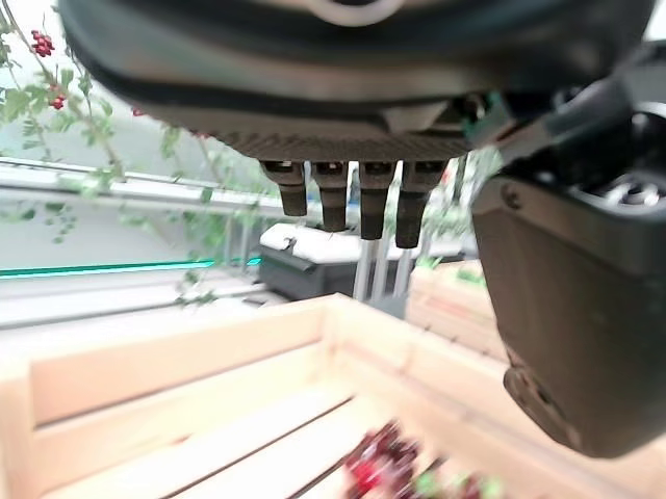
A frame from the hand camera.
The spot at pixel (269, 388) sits 386 mm from the camera.
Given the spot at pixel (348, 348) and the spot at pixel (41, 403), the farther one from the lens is the spot at pixel (348, 348).
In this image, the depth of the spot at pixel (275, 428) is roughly 344 mm.
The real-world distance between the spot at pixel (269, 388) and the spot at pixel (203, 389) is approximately 80 mm.
